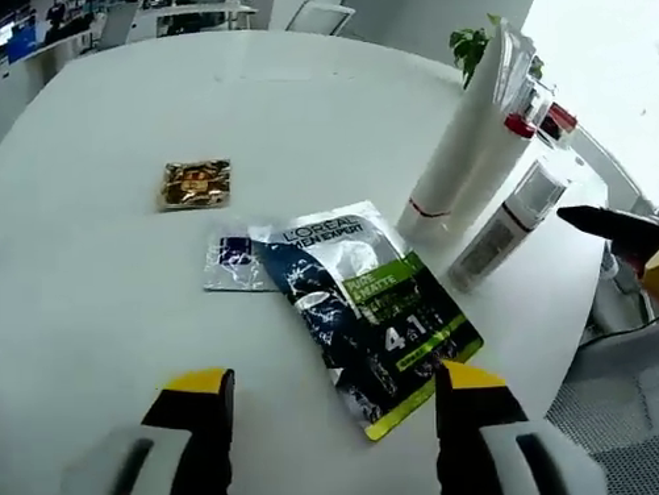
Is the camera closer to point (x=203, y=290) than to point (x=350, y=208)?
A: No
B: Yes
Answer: B
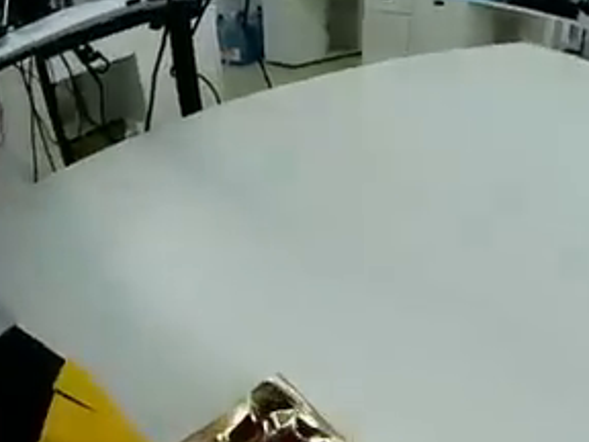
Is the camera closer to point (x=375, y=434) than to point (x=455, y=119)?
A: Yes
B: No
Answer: A
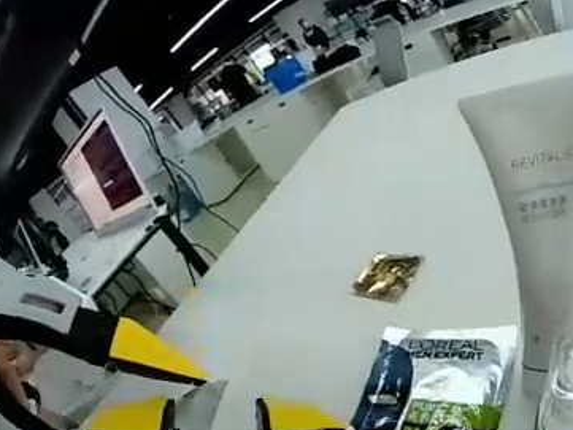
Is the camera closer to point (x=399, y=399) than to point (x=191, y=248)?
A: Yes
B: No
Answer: A
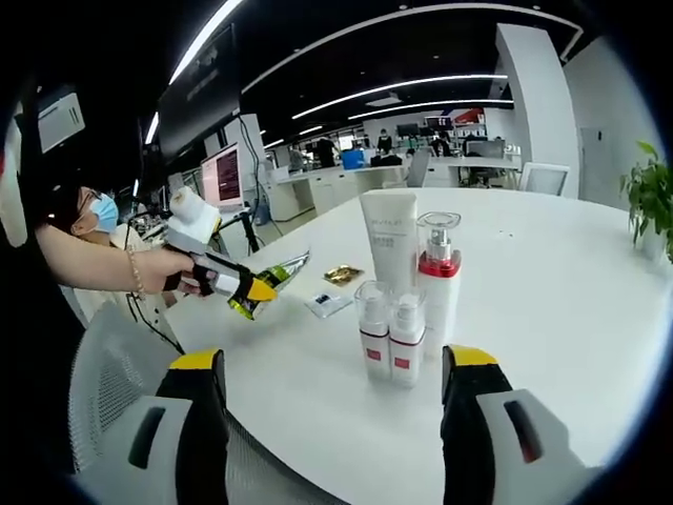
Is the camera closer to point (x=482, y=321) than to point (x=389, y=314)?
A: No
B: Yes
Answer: A
